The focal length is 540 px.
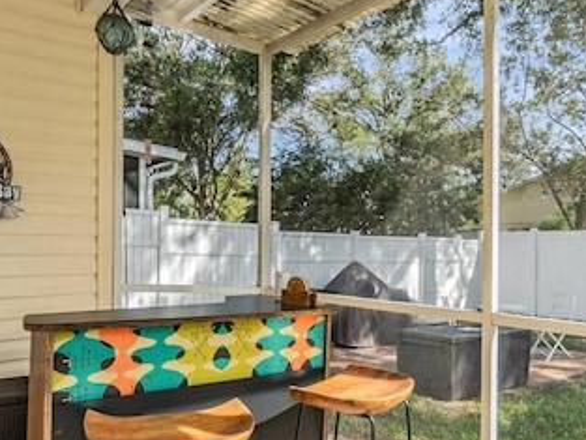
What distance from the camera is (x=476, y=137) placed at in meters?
2.88

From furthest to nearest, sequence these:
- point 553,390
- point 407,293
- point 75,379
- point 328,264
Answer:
point 328,264 > point 407,293 > point 553,390 > point 75,379

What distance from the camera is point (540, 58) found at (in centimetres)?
266

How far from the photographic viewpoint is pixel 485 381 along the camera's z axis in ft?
8.40

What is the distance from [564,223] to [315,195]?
1.75 meters

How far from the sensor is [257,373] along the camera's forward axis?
85.9 inches

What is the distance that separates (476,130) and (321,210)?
4.22 ft

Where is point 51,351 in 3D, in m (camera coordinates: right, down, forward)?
(-0.77, 0.42, 1.71)

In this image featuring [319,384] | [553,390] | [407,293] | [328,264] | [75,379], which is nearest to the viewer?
[75,379]

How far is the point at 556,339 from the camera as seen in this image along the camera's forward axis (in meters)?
2.52

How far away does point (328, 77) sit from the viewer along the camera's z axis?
153 inches

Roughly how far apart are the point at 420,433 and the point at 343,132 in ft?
6.59

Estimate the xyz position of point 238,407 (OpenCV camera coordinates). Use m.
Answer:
(-0.19, 0.66, 1.84)

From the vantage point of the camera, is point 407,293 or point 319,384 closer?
point 319,384

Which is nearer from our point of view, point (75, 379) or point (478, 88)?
point (75, 379)

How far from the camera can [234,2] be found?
12.0 feet

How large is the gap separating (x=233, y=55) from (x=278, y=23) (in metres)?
0.52

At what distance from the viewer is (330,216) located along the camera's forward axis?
376cm

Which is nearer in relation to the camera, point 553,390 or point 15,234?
point 553,390

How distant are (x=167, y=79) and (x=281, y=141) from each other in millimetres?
975

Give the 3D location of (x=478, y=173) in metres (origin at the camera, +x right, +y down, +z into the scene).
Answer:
(0.97, -0.24, 2.85)

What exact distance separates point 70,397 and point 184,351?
0.42 metres

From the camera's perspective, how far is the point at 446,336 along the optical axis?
9.93 feet
